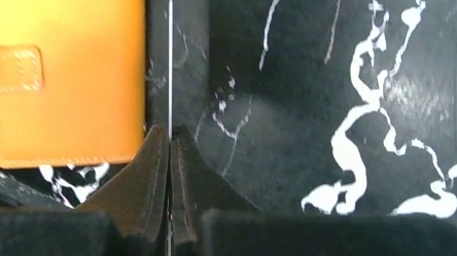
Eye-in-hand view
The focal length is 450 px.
What's the remaining forward stroke to the orange cover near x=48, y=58?
a. 0.03 m
b. 0.06 m
c. 0.02 m
d. 0.01 m
Answer:
b.
left or right to line up w/ the orange cover?
a. left
b. right
Answer:
a.
